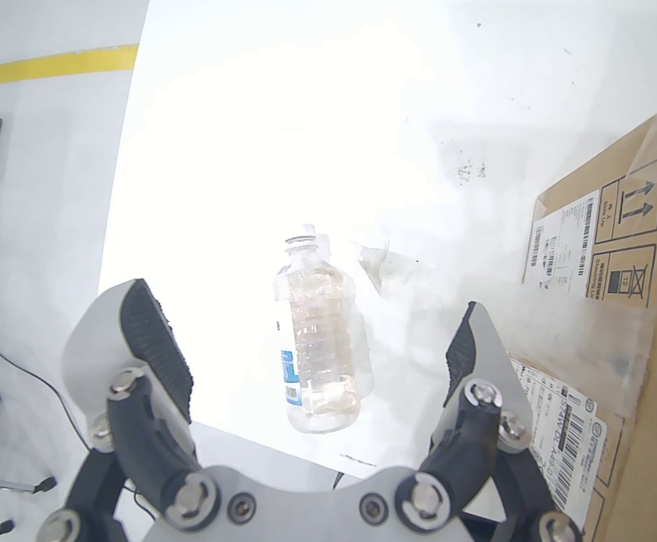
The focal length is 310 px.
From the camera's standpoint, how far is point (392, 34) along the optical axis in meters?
0.313

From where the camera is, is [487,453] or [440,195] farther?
[440,195]

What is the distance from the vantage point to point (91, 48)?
1155 mm

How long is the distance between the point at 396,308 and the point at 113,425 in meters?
0.261

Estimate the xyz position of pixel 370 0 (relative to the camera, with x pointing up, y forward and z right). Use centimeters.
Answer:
(27.5, 32.0, 4.2)

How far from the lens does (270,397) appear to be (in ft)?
1.060

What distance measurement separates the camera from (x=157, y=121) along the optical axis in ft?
1.209

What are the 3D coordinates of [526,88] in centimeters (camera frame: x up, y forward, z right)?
(16.4, 28.5, 17.8)

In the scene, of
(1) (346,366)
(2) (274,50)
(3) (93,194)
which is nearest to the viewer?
(1) (346,366)

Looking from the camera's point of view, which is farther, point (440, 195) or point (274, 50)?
point (274, 50)

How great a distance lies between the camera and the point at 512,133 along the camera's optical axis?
286 mm

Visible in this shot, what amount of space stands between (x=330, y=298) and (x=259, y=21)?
321 millimetres

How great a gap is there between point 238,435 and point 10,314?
150.7cm

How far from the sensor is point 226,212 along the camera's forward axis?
344mm

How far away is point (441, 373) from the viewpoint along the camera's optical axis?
29.0cm

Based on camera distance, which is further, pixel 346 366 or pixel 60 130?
pixel 60 130

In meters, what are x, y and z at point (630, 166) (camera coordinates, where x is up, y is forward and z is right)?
(0.047, 0.137, 0.134)

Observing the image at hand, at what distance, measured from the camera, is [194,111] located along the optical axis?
0.358m

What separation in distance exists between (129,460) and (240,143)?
340mm

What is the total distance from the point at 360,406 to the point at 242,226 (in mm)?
226

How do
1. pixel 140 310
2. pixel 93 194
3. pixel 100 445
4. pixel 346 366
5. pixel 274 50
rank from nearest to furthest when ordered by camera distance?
pixel 100 445
pixel 140 310
pixel 346 366
pixel 274 50
pixel 93 194

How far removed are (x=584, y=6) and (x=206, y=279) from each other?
45.5 centimetres

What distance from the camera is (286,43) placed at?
33.7 centimetres
